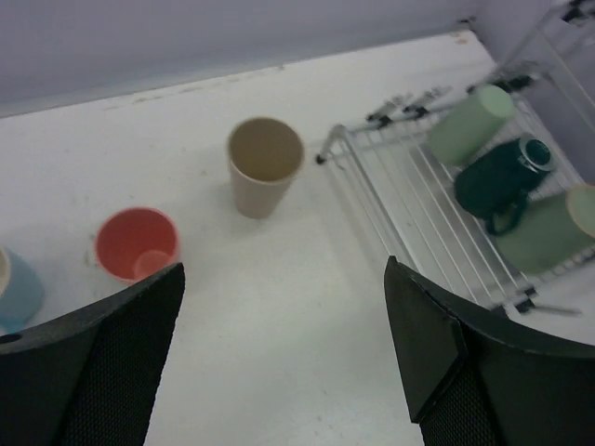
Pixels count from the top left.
In reality, the dark teal mug at (x=495, y=186) is 0.081 metres wide.
The width of the light green tumbler at (x=476, y=120) is 0.066 metres.
Between the light green tumbler at (x=476, y=120) and the pink cup, the object deeper in the scene is the light green tumbler.
